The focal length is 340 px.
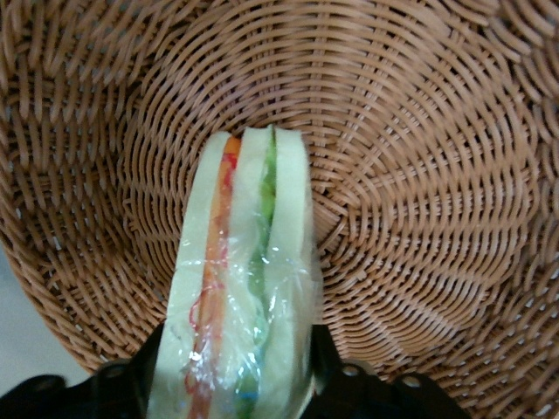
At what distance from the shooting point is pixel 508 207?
6.15 inches

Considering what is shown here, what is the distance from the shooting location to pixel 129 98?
170 millimetres

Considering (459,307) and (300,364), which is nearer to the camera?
(300,364)

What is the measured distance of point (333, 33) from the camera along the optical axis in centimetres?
14.3

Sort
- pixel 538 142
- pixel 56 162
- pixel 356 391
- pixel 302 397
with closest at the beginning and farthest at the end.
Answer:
pixel 356 391 → pixel 302 397 → pixel 538 142 → pixel 56 162

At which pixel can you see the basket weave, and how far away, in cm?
(419, 175), 15.6 cm

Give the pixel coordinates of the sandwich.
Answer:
(240, 279)

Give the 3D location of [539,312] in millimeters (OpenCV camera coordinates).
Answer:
(120, 46, 157)

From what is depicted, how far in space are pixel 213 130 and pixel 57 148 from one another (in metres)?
0.07

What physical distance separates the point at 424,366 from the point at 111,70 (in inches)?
8.83

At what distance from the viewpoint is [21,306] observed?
26.3 cm

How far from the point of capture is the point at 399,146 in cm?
15.4

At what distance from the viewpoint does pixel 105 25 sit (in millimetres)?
141

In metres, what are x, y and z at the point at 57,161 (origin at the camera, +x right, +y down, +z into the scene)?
(-0.110, -0.026, 0.165)

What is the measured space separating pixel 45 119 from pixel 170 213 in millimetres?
72

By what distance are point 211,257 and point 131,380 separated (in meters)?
0.05

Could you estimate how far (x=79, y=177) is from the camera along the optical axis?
176 millimetres

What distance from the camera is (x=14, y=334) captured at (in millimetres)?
277
